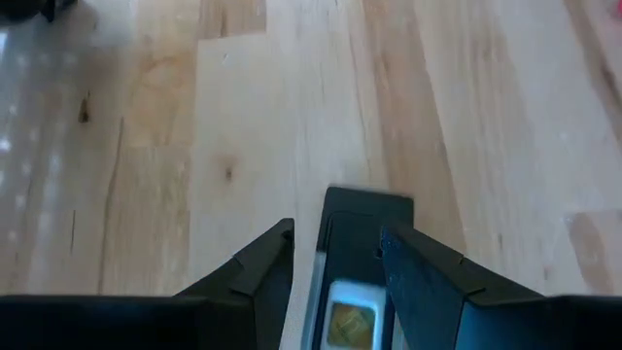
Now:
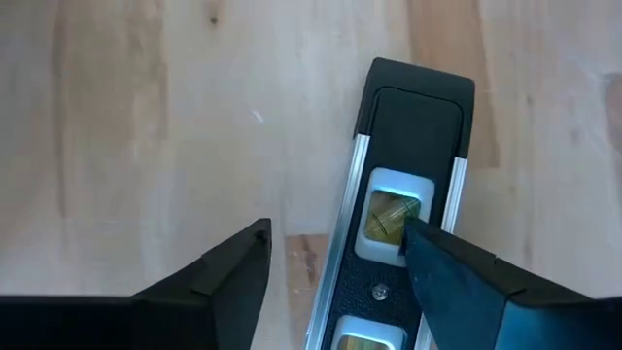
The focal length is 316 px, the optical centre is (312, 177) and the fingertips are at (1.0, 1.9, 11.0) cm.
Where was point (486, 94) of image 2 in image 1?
[461, 233]
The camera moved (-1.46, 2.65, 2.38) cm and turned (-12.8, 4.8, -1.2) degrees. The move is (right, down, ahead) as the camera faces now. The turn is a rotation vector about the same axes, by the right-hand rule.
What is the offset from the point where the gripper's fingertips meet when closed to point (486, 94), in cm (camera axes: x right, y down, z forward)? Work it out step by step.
Match in image 1: (461, 233)
Lens distortion: small
Corrected for the turn = (461, 233) rotated by (12.8, -4.8, 1.2) degrees = (427, 164)
Disparity in y = 164 - 94 = 70 px
Pixels from centre = 164 - 177 = -13 px
Depth = (focal length * move down - pixels from centre * move ahead) / disparity = (316 * 2.65 - (-13) * 2.38) / 70 = (837.4 - (-30.94)) / 70 = 868.34 / 70 = 12.4 cm
Right of the camera = (x - centre x) * depth / focal length = (486 - 312) * 12.4 / 316 = 6.8 cm
Down from the camera = (y - centre y) * depth / focal length = (94 - 177) * 12.4 / 316 = -3.3 cm
From the fingertips = (right, down, depth) - fingertips = (6.8, -3.3, 12.4) - (1.0, 1.9, 11.0) = (5.8, -5.2, 1.4) cm
Between the fingers? no
